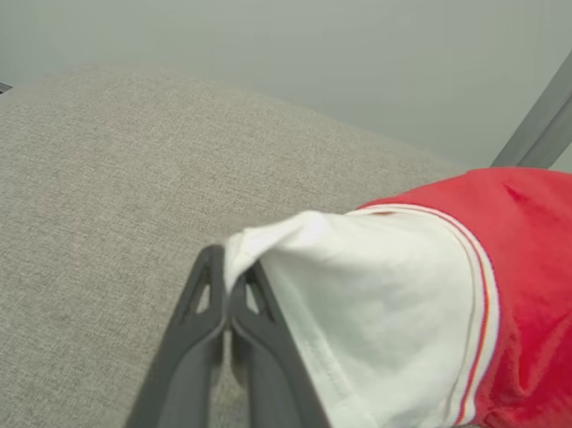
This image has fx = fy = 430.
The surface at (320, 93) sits seven hundred six millimetres from the camera.
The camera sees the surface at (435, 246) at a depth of one hundred forty-four millimetres.
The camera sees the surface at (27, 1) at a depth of seven hundred fourteen millimetres.
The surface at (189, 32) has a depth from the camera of six hundred ninety-one millimetres.
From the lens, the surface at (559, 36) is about six hundred one millimetres away.
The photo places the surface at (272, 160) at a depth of three hundred eight millimetres.
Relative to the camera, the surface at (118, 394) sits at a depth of one hundred fifty-four millimetres.
